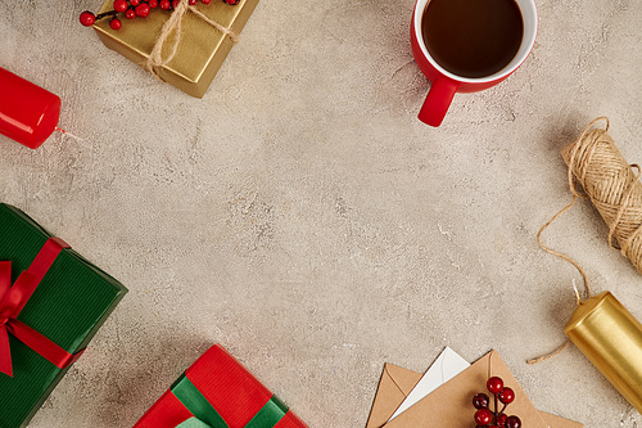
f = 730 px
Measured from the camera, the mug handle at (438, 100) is 51.7 centimeters away.
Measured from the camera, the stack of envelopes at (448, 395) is 58.3 centimeters away.
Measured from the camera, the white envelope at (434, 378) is 58.7 centimeters away.
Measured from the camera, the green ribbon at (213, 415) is 52.9 centimeters away.
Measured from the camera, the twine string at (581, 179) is 56.9 centimeters away.
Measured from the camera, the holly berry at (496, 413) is 57.0 centimeters away.
